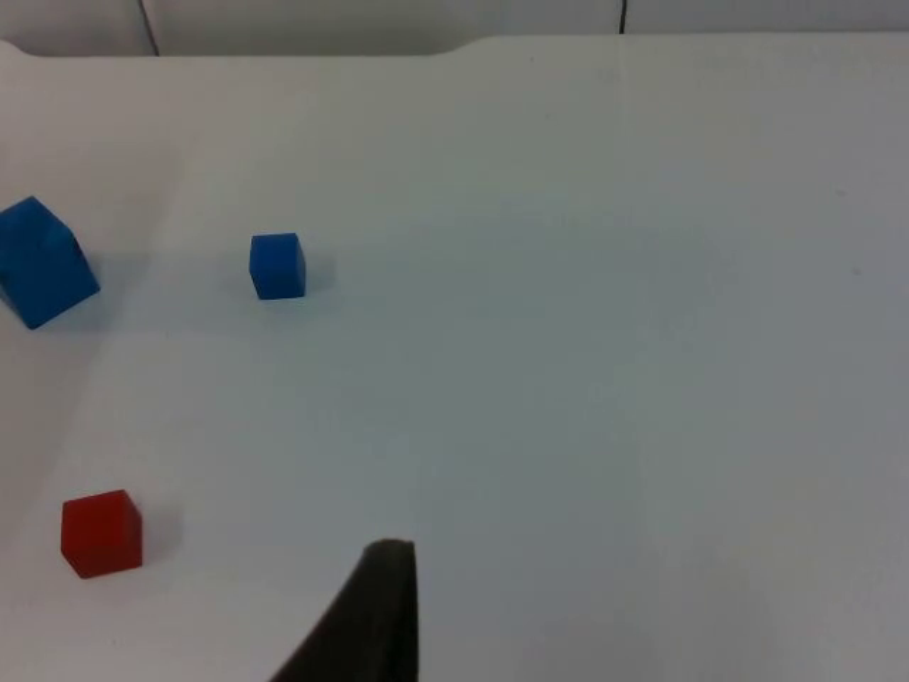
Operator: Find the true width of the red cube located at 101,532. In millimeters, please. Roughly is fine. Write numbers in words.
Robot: thirty-nine millimetres
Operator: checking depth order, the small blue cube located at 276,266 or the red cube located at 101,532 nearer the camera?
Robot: the red cube
